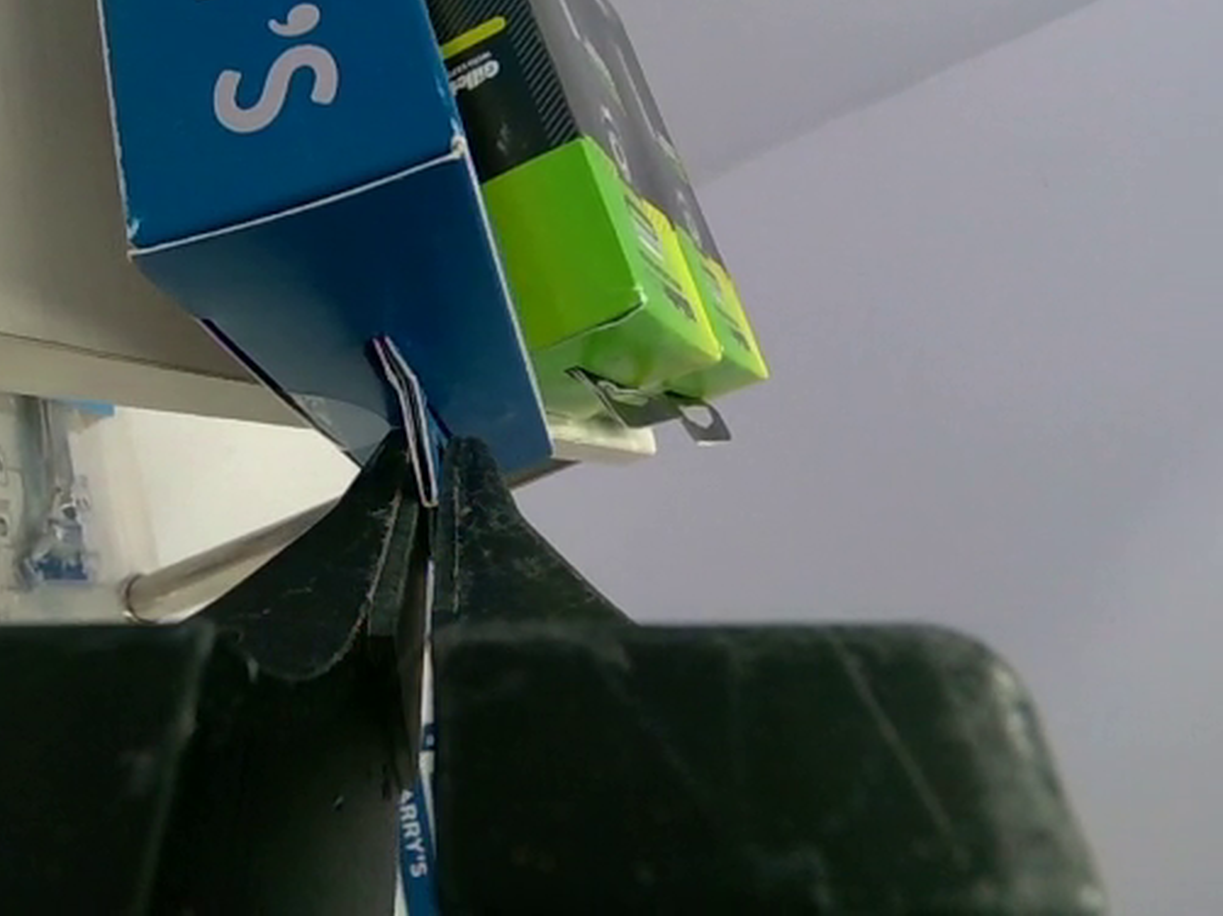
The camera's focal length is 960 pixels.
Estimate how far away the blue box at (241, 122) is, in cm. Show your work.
Physical span ≈ 3.5 cm
Edge pixels: (120, 157), (441, 66)
Apparent span = √((441 − 120)² + (157 − 66)²) = 334 px
Distance from the camera = focal length × physical span / apparent span = 960 × 3.5 / 334 = 10.1 cm
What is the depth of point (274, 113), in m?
0.098
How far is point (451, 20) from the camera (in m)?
0.243
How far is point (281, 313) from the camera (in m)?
0.111
